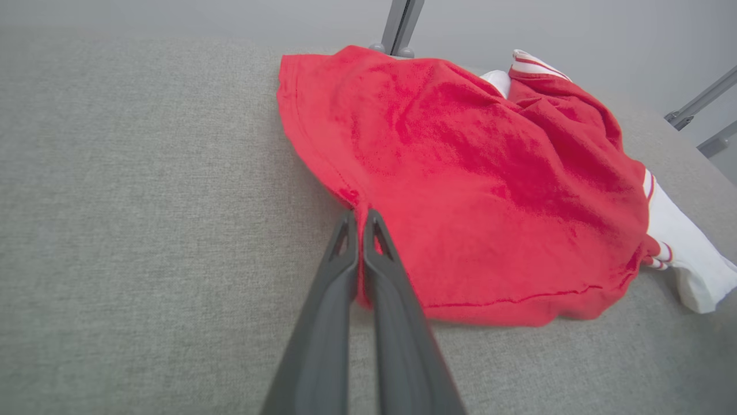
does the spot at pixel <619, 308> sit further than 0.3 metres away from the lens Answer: No.
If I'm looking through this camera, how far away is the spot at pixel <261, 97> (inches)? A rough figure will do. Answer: Approximately 9 inches.
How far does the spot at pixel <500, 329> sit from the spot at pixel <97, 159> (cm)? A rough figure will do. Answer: Approximately 28 centimetres.
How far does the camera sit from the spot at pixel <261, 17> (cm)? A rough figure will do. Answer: Approximately 54 centimetres.
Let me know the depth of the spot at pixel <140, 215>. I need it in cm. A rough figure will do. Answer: Approximately 16 centimetres.
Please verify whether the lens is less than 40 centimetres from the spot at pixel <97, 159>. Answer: Yes.
